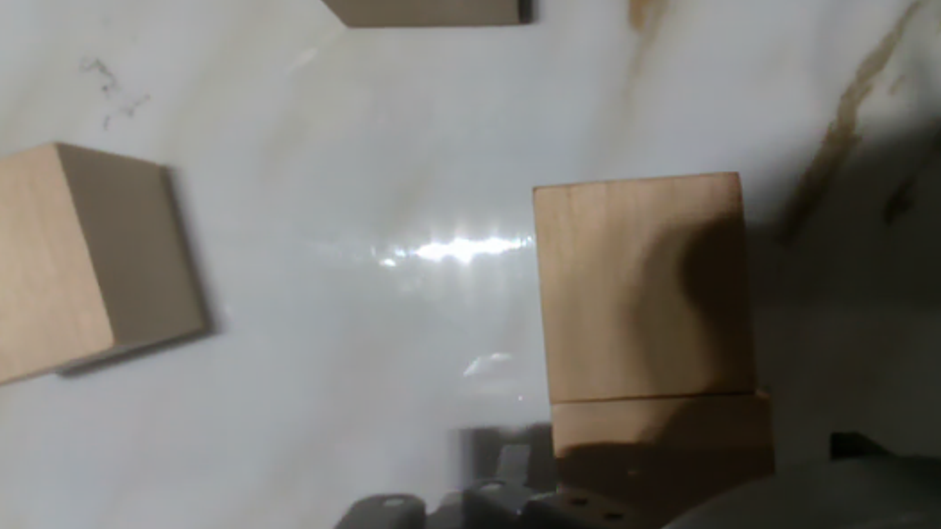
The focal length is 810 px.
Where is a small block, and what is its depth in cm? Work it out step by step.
Location: (641, 238)
Endpoints: (637, 181), (652, 395)
Size in the image = sqrt((652 - 637)^2 + (395 - 181)^2) = 215 px
True size: about 4.9 cm
Distance = focal length * true size / size in the image = 810 * 4.9 / 215 = 18.5 cm
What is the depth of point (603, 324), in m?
0.184
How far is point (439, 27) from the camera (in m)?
0.234
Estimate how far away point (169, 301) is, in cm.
21.7
